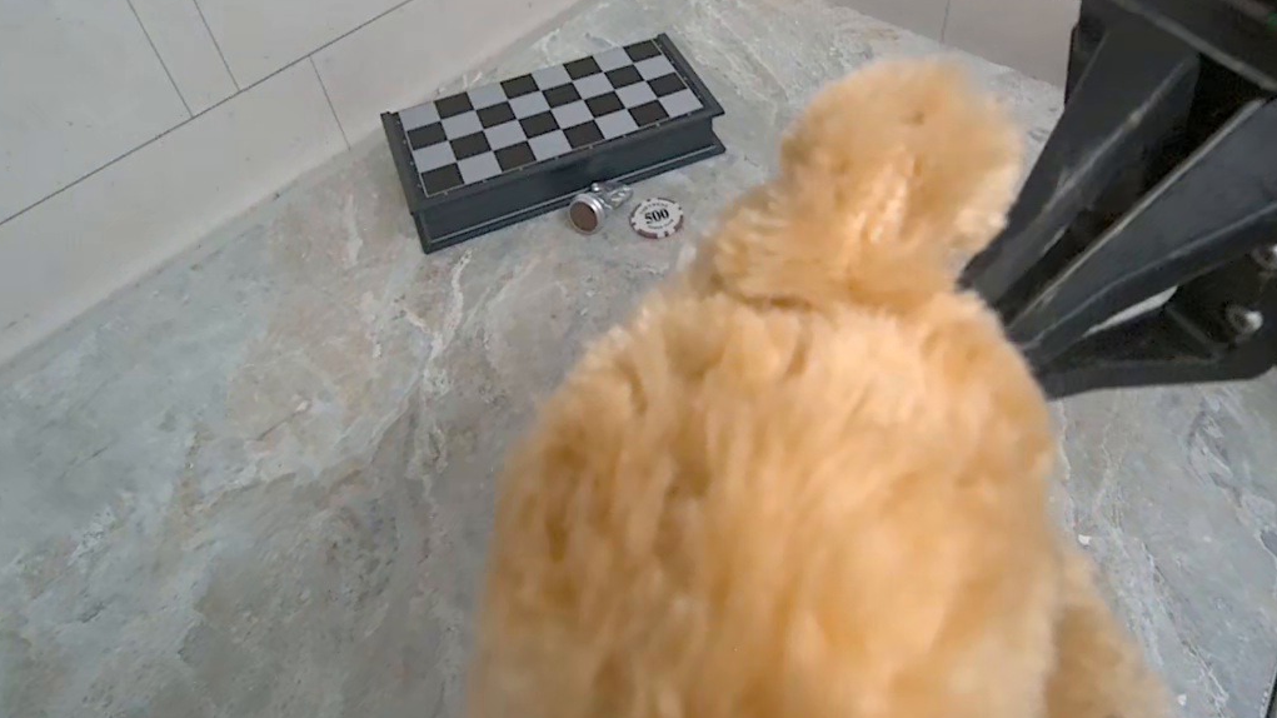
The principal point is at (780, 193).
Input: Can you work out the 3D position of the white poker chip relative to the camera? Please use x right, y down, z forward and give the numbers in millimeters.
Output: -67, -23, 644
